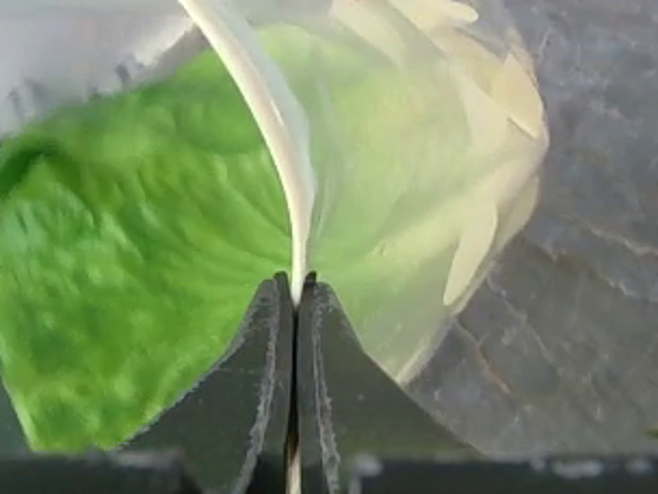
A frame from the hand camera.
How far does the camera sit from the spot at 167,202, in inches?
8.0 inches
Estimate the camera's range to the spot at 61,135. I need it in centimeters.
19.9 centimeters
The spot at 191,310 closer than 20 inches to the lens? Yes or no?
yes
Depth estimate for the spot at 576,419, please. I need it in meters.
0.417 meters
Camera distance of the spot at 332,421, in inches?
3.4 inches
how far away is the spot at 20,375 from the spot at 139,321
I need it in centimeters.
3.3 centimeters
